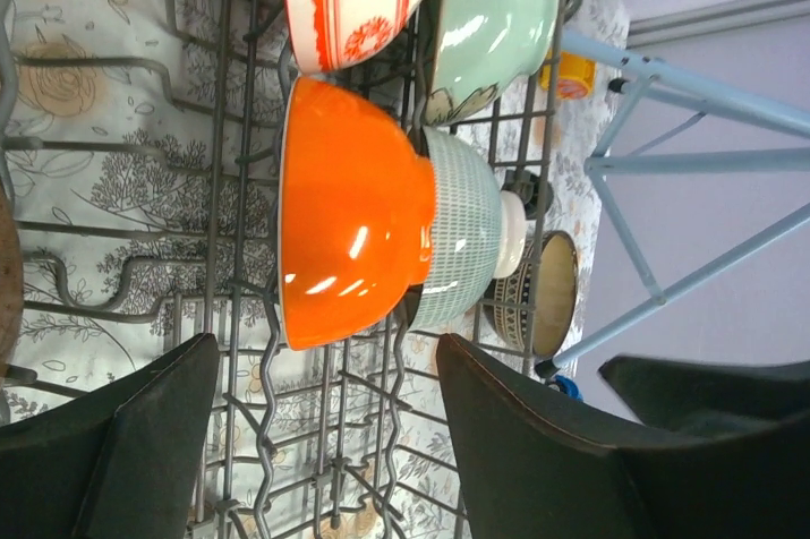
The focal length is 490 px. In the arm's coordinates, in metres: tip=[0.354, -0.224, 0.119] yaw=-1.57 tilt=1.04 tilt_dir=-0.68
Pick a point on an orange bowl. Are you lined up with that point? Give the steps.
Orange bowl: at (356, 217)
Where the gripper would land, going straight down: (163, 297)
Error right in the picture: about 0.028 m
Error up in the picture: about 0.036 m
Picture right, in the arm's axes = (cos(yaw), sin(yaw)) = (cos(-1.57), sin(-1.57)) = (0.001, -1.000)
Picture up, in the arm's axes = (-sin(yaw), cos(yaw)) = (1.000, 0.001)
Move = error right * picture right + error up * picture up = 0.028 * (0.001, -1.000) + 0.036 * (1.000, 0.001) = (0.036, -0.028) m
Target = tip + move = (0.354, -0.224) + (0.036, -0.028) = (0.390, -0.252) m
Distance to move = sqrt(0.036^2 + (-0.028)^2) = 0.046 m
Lined up (within 0.02 m)? 0.046 >= 0.02, so no
